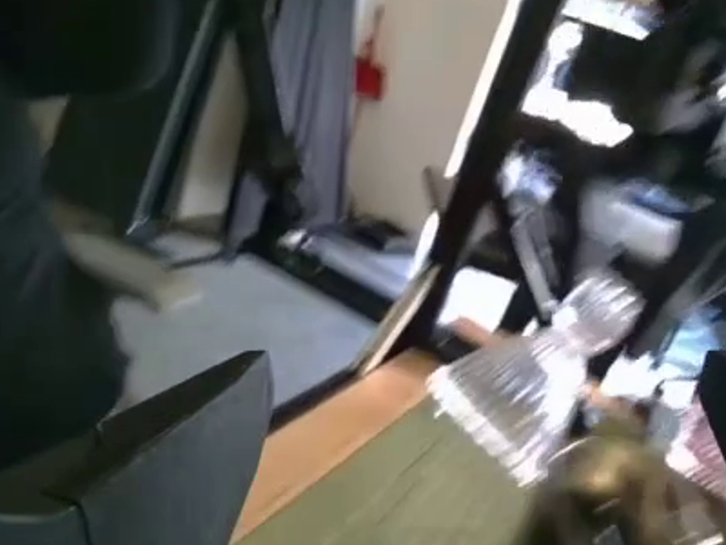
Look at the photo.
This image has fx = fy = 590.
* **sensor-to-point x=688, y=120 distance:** 22 cm
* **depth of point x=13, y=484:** 7 cm
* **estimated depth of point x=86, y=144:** 270 cm
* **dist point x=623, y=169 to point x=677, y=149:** 3 cm
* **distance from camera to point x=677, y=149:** 24 cm
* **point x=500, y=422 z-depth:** 26 cm
